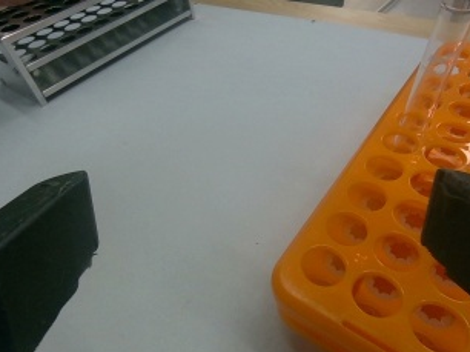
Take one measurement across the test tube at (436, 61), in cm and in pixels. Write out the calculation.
True size: about 1.5 cm
Edge pixels: (422, 56), (452, 68)
Size in the image = sqrt((452 - 422)^2 + (68 - 56)^2) = 32 px
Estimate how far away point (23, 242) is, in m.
0.061
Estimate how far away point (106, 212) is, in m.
0.241
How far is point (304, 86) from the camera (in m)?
0.323
